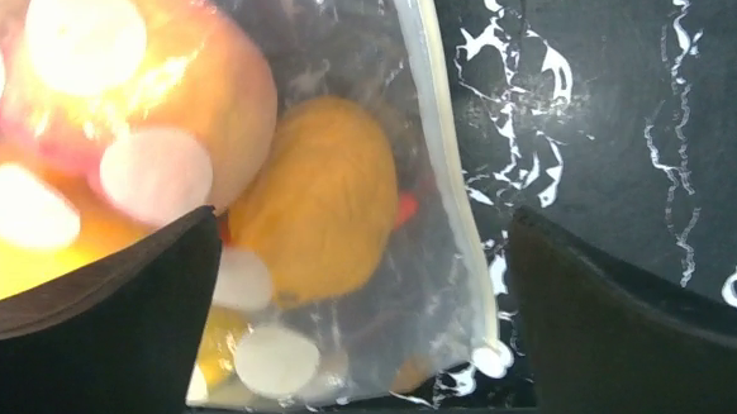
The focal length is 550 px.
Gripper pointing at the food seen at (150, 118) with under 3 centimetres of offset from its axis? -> No
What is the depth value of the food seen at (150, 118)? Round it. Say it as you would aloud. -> Fourteen centimetres
